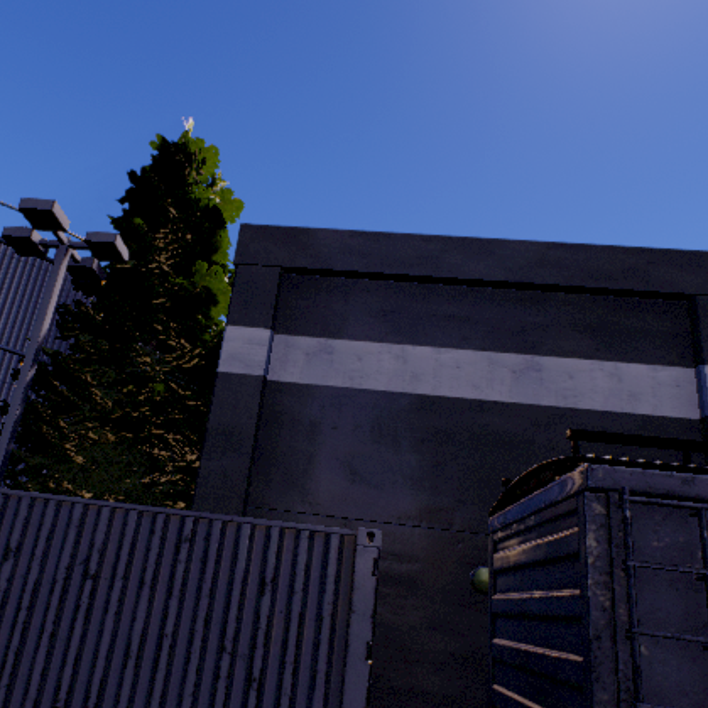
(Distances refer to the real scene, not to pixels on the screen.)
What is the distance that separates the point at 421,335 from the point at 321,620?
7331mm

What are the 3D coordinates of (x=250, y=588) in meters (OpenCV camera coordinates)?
(-0.94, 2.15, 4.65)

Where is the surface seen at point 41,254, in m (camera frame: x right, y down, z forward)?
(-6.66, -2.11, 11.15)

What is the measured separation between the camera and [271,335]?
10.8 metres

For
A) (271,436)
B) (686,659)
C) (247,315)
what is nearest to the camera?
(686,659)

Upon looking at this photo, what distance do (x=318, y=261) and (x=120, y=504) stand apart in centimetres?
758

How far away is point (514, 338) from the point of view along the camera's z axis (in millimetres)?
11197

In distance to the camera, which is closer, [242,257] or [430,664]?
[430,664]

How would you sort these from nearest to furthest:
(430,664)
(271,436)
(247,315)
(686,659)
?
(686,659) < (430,664) < (271,436) < (247,315)

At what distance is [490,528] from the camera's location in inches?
292

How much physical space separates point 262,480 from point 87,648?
542 cm

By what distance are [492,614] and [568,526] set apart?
252 centimetres

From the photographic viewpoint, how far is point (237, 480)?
949 centimetres

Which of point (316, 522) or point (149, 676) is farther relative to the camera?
point (316, 522)

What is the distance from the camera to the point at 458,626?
8804 mm

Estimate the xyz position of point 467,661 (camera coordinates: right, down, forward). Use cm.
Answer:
(185, 505, 857)

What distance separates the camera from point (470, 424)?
10.4m

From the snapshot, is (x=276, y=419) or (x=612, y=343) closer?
(x=276, y=419)

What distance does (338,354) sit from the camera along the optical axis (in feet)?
35.8

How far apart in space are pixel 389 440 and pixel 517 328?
3466 millimetres

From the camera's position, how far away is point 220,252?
1502 cm

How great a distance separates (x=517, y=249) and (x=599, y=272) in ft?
5.26

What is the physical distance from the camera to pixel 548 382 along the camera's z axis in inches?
426
